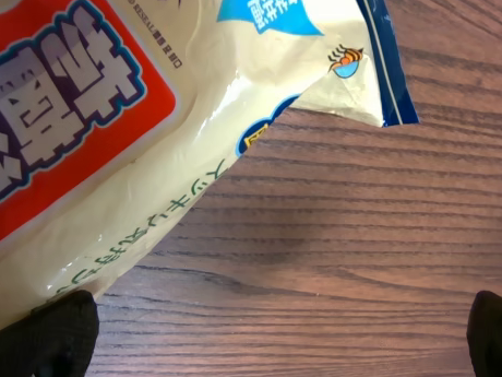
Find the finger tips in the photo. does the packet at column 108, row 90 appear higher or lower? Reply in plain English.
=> The packet at column 108, row 90 is higher in the photo.
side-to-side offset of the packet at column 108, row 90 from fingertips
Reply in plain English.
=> Maybe 34 millimeters to the left.
